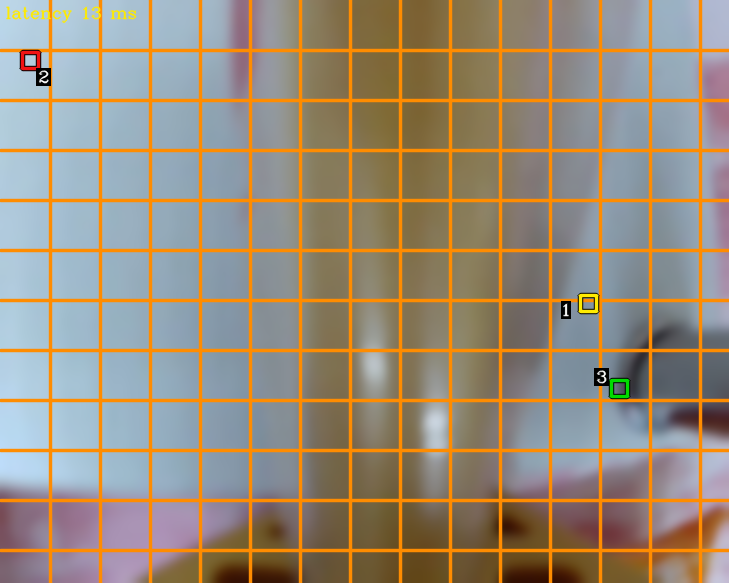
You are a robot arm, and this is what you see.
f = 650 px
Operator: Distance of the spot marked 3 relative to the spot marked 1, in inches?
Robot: 0.9 inches.
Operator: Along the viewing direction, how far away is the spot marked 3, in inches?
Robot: 5.8 inches.
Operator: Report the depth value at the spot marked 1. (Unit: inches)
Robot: 5.8 inches.
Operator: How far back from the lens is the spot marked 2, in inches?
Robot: 4.7 inches.
